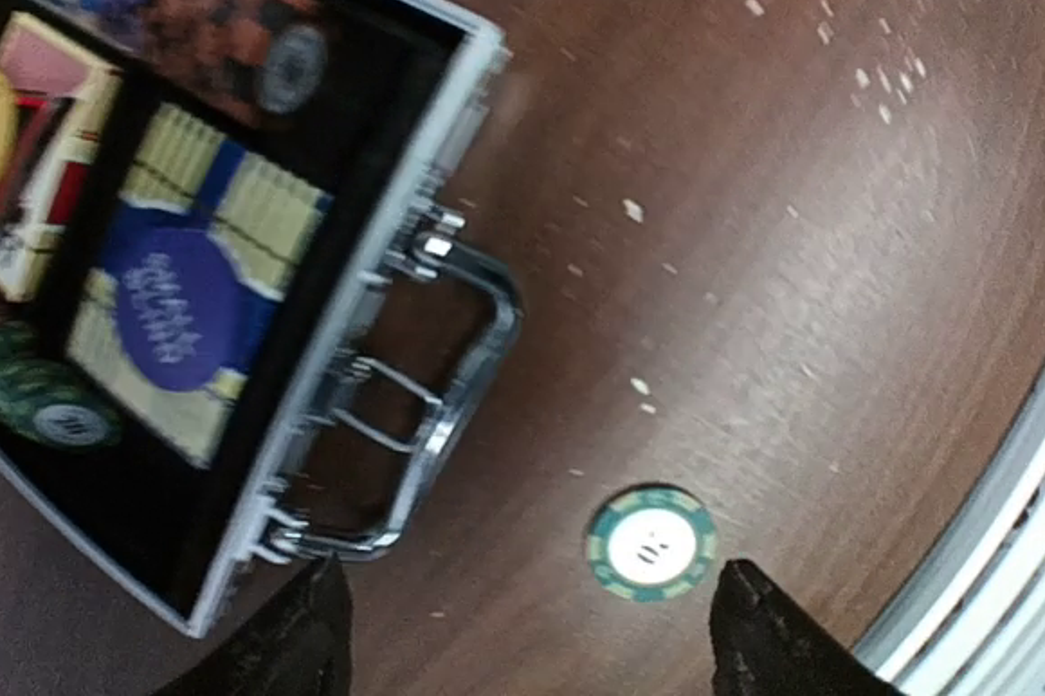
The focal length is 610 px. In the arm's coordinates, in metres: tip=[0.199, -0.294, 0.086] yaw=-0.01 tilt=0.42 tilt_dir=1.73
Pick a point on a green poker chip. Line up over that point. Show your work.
Green poker chip: pixel (649, 550)
Where the gripper would land: (551, 455)
Gap right in the image ≈ 0.030 m
Gap up in the image ≈ -0.032 m
Image right, in the arm's axes = (cos(yaw), sin(yaw)) = (cos(-0.01), sin(-0.01)) = (1.000, -0.010)
Image up, in the arm's axes = (-sin(yaw), cos(yaw)) = (0.010, 1.000)
Move = gap right × image right + gap up × image up = 0.030 × (1.000, -0.010) + (-0.032) × (0.010, 1.000) = (0.030, -0.032) m
New position = tip + move = (0.199, -0.294) + (0.030, -0.032) = (0.229, -0.326) m
Distance to move = √(0.030² + (-0.032)²) = 0.044 m
Lined up before moving (within 0.02 m)? 0.044 ≥ 0.02, so no
